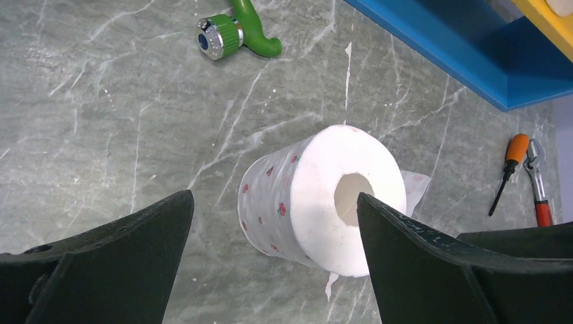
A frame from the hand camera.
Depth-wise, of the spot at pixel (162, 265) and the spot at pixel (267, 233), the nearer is the spot at pixel (162, 265).
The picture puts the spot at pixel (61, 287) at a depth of 6.2 cm.
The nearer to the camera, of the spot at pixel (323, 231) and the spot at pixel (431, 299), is the spot at pixel (431, 299).
